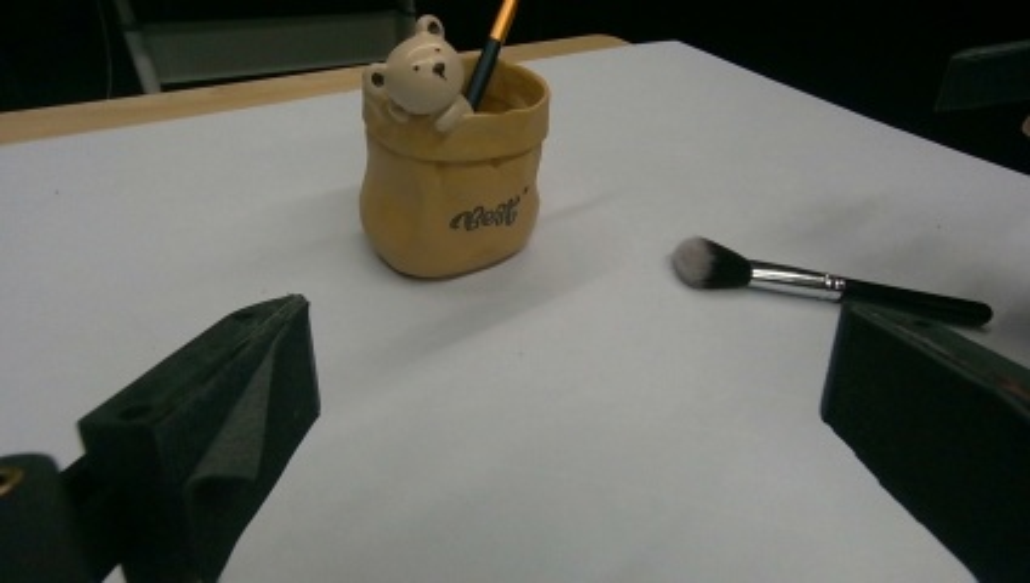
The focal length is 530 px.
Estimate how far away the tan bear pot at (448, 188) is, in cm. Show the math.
Actual span ≈ 7.3 cm
Opposite edges: (368, 167), (538, 167)
Apparent span = 538 − 368 = 170 px
Distance from the camera = focal length × actual span / apparent span = 530 × 7.3 / 170 = 22.8 cm
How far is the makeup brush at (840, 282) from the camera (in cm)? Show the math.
Actual span ≈ 15.1 cm
Opposite edges: (673, 259), (981, 302)
Apparent span = √((981 − 673)² + (302 − 259)²) = 311 px
Distance from the camera = focal length × actual span / apparent span = 530 × 15.1 / 311 = 25.7 cm
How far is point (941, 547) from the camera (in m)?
0.170
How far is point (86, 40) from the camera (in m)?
1.233
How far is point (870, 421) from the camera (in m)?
0.080
